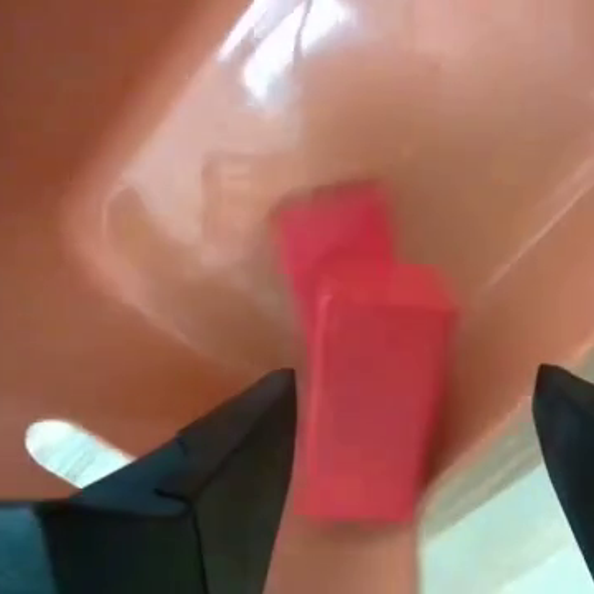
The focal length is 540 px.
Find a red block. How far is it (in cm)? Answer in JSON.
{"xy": [368, 405], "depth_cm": 12.2}
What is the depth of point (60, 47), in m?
0.109
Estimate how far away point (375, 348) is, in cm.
11.7
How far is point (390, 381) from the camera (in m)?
0.120
